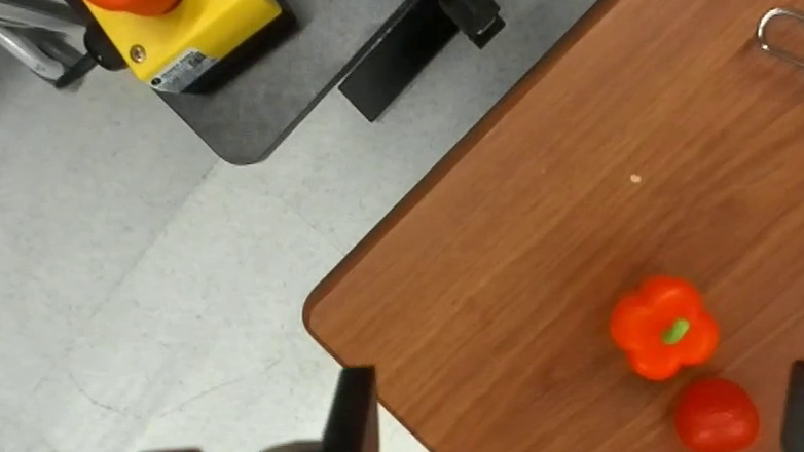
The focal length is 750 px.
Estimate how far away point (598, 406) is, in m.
0.43
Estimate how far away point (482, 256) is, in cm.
41.2
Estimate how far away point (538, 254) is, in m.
0.41
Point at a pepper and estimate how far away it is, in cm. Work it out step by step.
Pixel: (662, 327)
Endpoints: (623, 350), (703, 304)
Size in the image = √((703 − 623)² + (350 − 304)²) = 92 px
Real size ≈ 4.3 cm
Depth = focal length × real size / size in the image = 750 × 4.3 / 92 = 35.1 cm
